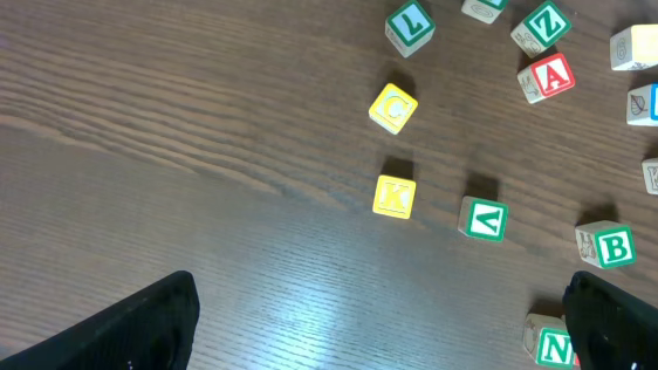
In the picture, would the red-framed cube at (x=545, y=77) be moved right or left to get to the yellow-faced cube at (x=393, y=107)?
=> Left.
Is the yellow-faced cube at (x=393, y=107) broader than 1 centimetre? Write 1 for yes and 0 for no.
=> 1
